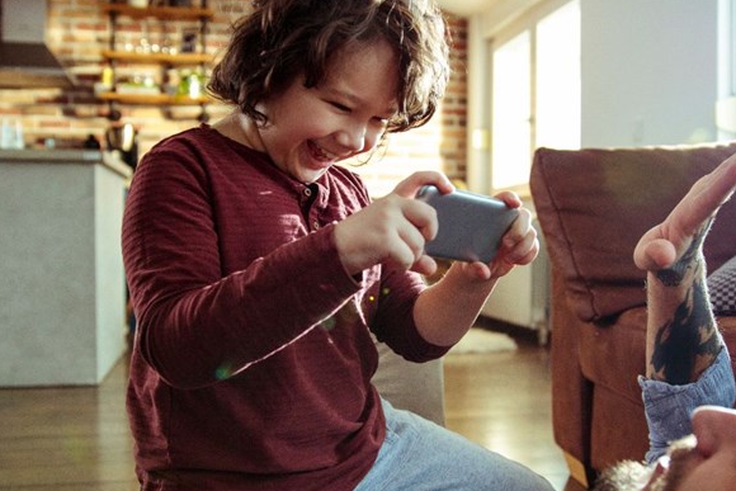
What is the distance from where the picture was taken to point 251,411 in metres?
1.01

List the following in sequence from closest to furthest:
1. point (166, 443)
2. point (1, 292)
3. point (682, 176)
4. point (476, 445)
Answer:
1. point (166, 443)
2. point (476, 445)
3. point (682, 176)
4. point (1, 292)

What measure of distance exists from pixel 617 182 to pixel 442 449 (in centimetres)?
105

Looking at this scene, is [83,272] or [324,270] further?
[83,272]

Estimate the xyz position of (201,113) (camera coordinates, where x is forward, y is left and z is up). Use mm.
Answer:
(6445, 1165, 924)

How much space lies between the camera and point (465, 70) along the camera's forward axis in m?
6.56

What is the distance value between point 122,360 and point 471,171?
3.09m

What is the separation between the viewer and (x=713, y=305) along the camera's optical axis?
1.78m

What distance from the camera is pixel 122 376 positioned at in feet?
13.3

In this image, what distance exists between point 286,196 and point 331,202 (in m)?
0.10

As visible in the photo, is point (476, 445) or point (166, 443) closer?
point (166, 443)

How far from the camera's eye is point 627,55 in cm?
414

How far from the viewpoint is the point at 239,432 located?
3.30 feet

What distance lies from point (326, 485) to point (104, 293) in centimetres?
310

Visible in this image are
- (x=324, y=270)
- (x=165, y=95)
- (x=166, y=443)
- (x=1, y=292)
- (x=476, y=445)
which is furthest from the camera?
(x=165, y=95)

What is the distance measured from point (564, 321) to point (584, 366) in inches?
5.8

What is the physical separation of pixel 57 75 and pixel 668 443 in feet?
18.3

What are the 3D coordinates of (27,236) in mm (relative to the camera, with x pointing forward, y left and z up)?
(3706, 1361, 33)

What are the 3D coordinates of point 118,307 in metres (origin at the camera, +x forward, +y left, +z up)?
(4.49, 1.22, -0.31)

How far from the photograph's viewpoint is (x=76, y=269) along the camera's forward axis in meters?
3.73

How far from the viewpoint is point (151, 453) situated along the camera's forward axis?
1.05 metres

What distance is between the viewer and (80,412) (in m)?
3.14

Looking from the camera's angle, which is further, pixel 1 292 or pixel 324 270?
pixel 1 292
